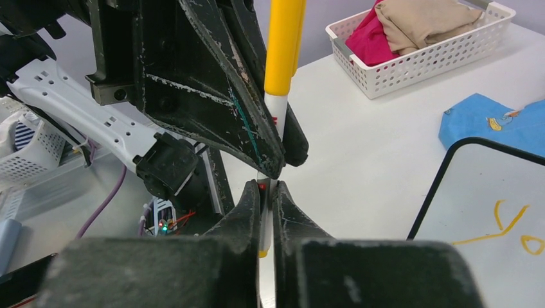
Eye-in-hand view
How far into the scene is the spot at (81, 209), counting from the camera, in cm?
~59.3cm
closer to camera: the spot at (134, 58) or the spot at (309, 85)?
the spot at (134, 58)
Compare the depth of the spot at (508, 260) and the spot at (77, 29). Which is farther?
the spot at (77, 29)
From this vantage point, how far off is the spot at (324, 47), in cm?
~75.0cm
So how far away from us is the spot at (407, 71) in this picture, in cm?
~53.0cm
